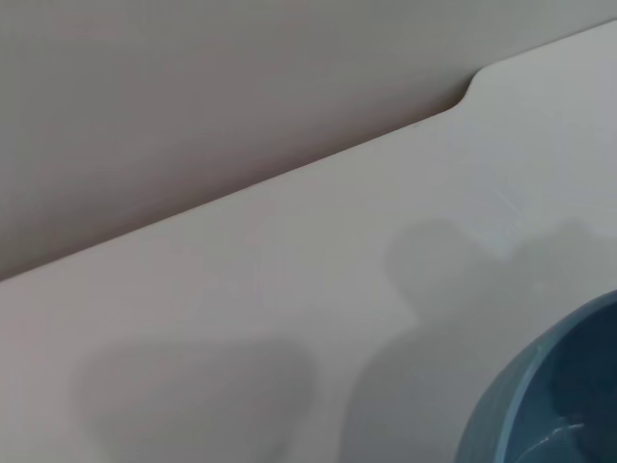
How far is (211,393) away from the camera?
0.265m

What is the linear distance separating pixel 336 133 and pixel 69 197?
6.67 inches

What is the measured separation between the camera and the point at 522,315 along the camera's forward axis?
308mm

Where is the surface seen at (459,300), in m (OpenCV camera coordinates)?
(0.083, 0.035, 0.309)

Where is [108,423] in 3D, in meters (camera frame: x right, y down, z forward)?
(-0.082, 0.081, 0.252)

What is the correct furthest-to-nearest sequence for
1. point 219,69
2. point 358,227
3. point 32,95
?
point 358,227, point 219,69, point 32,95

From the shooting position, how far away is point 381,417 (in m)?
0.267

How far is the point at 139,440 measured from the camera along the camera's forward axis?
9.81 inches

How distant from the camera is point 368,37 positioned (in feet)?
1.075

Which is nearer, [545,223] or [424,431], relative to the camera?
[424,431]

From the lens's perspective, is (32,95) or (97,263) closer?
(32,95)

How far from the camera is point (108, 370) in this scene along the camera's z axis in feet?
0.870

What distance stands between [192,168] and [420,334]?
154 millimetres

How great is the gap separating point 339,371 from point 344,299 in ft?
0.129

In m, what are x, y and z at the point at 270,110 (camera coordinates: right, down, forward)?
(-0.018, -0.069, 0.330)

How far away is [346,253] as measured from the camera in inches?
12.55

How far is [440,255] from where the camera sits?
0.325 m

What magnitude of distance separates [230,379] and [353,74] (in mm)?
188

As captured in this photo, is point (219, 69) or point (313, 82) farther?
point (313, 82)

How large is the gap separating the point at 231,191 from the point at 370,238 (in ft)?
0.314

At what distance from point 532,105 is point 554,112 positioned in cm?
1.6

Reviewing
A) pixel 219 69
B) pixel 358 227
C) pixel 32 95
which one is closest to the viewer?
pixel 32 95

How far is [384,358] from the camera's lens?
0.285m
